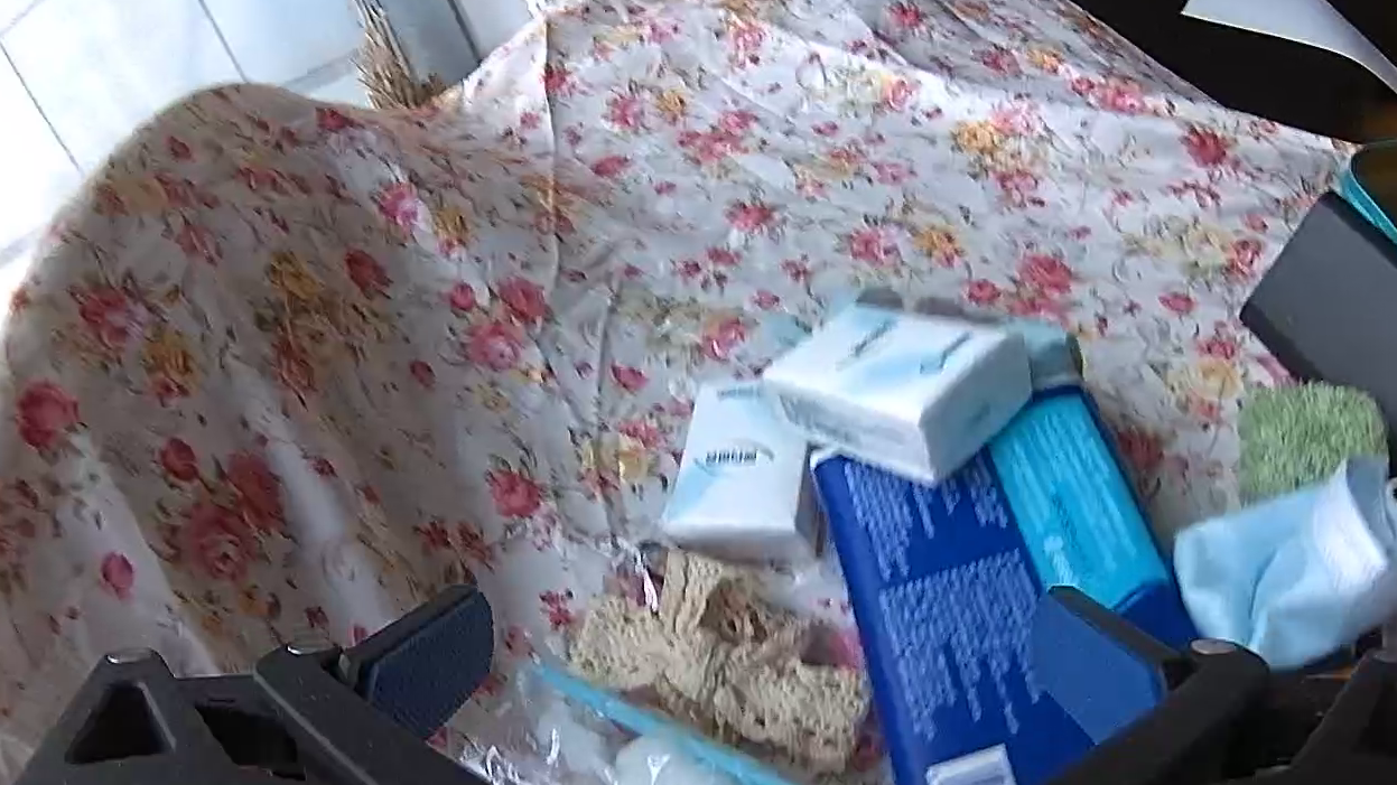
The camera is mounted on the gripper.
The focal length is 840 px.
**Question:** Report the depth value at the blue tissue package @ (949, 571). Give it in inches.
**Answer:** 8.9 inches

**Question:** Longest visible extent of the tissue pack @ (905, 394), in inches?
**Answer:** 3.1 inches

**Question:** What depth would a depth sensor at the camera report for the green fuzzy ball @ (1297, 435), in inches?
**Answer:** 9.2 inches

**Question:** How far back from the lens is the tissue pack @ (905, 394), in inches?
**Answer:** 9.0 inches

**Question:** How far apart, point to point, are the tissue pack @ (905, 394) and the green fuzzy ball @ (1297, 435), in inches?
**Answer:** 5.4 inches

